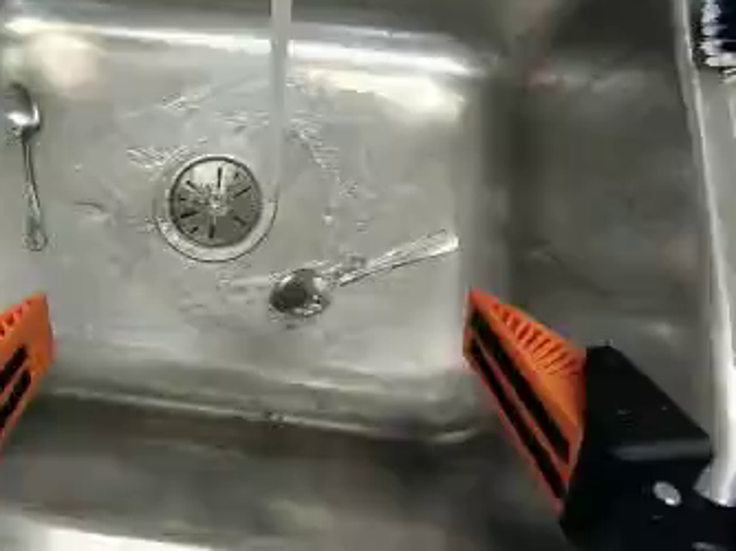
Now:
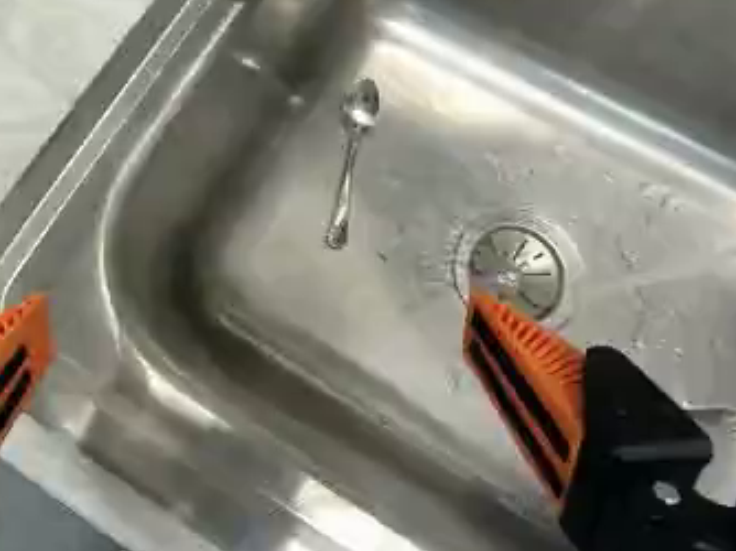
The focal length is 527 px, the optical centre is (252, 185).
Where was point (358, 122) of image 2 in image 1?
[17, 125]
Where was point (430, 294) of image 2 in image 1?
[143, 253]
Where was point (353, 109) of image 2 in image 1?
[10, 114]
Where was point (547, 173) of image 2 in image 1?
[208, 99]
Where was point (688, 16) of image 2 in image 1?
out of view
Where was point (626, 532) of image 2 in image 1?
on the gripper
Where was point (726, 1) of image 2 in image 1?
out of view
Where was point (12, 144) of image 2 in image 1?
out of view
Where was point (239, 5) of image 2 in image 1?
out of view
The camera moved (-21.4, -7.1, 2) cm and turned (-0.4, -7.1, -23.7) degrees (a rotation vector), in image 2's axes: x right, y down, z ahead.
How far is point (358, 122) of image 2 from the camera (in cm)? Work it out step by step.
In image 1: (17, 125)
Lens distortion: small
Without the rotation = (17, 125) rotated by (0.4, 7.1, 23.7) degrees = (132, 51)
Disparity in x = 132 − 358 = -226 px
Pixels from centre = 132 − 252 = -120 px
Depth = (focal length × move right − pixels from centre × move ahead) ÷ disparity = (527 × (-21.4) − (-120) × 2) ÷ (-226) = (-11277.8 − (-240)) ÷ (-226) = -11037.8 ÷ (-226) = 48.8 cm
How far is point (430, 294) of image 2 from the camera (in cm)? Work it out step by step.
In image 1: (143, 253)
Lens distortion: small
Without the rotation = (143, 253) rotated by (0.4, 7.1, 23.7) degrees = (191, 213)
Disparity in x = 191 − 430 = -239 px
Pixels from centre = 191 − 252 = -61 px
Depth = (focal length × move right − pixels from centre × move ahead) ÷ disparity = (527 × (-21.4) − (-61) × 2) ÷ (-239) = (-11277.8 − (-122)) ÷ (-239) = -11155.8 ÷ (-239) = 46.7 cm
